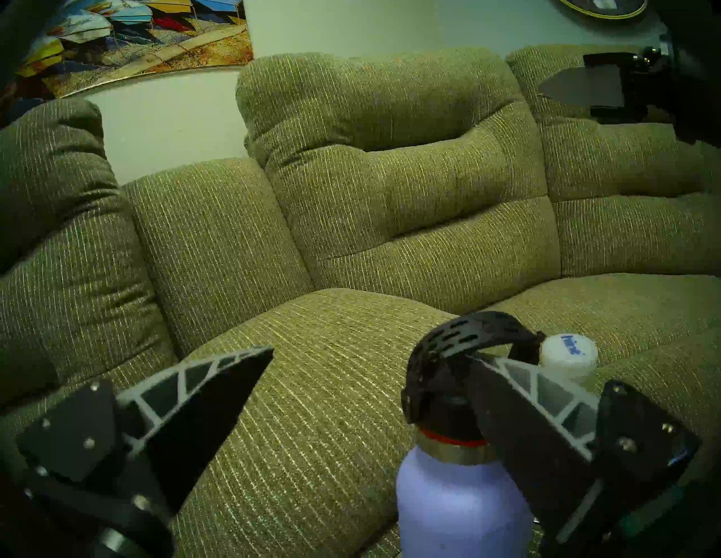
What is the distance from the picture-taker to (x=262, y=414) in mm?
214

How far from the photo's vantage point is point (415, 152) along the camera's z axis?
1.936ft

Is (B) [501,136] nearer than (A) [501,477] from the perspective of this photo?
No

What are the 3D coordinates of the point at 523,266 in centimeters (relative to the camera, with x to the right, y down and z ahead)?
(38.4, -2.6, 60.9)

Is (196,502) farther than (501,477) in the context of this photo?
Yes

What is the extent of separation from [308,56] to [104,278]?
56.1cm

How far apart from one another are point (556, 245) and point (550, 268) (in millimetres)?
61

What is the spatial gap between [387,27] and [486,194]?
3.429 ft

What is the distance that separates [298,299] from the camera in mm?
473

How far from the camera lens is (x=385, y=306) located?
13.89 inches

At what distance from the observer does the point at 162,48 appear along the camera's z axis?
23.98 inches

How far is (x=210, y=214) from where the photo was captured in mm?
506

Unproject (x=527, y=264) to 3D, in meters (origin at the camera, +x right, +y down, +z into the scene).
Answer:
(0.397, -0.031, 0.614)

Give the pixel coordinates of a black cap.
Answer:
(448, 390)

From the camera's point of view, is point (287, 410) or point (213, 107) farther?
point (213, 107)

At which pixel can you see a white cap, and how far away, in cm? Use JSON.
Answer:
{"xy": [569, 354], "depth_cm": 15.1}

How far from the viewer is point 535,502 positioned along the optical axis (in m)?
0.06

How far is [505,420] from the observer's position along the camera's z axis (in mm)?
74

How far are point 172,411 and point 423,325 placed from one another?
261 mm
